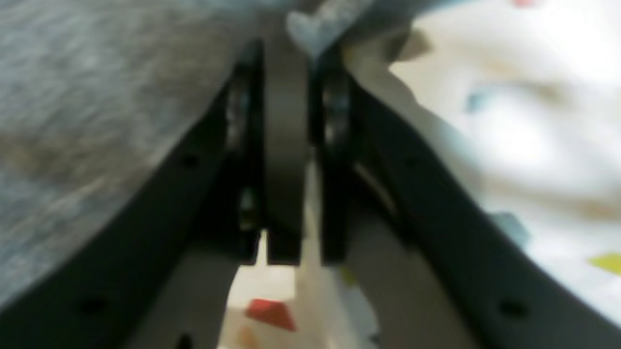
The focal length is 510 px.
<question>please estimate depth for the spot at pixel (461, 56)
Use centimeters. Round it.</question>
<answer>approximately 11 cm</answer>
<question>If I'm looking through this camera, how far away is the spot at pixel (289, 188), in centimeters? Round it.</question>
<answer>approximately 9 cm</answer>
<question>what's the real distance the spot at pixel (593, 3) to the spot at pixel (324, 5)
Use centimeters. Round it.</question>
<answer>approximately 6 cm</answer>
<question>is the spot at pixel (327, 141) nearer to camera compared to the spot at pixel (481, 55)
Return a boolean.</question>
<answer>true</answer>
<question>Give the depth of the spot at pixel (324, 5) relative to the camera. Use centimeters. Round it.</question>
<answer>approximately 11 cm</answer>
